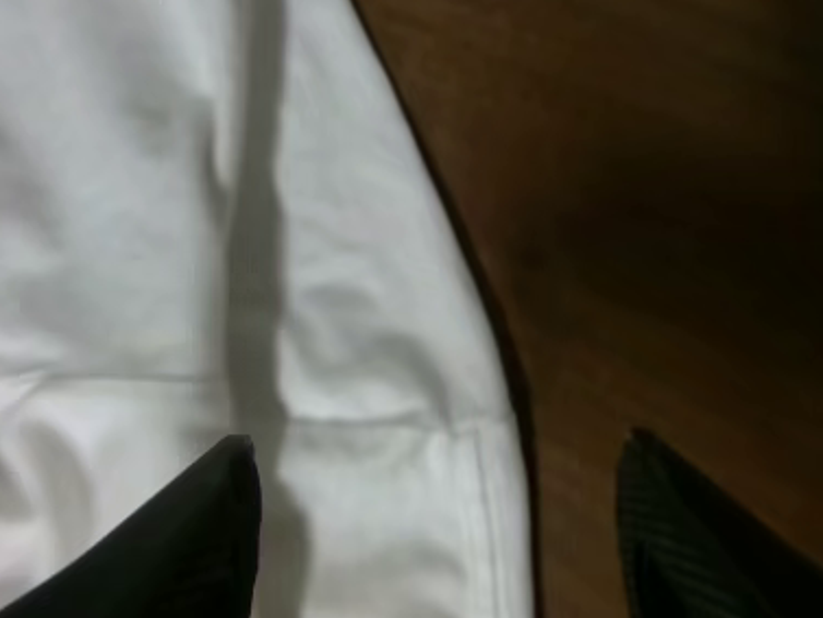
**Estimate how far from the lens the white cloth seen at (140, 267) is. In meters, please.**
0.189 metres

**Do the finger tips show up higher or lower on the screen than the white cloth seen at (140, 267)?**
Lower

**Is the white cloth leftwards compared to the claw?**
Yes

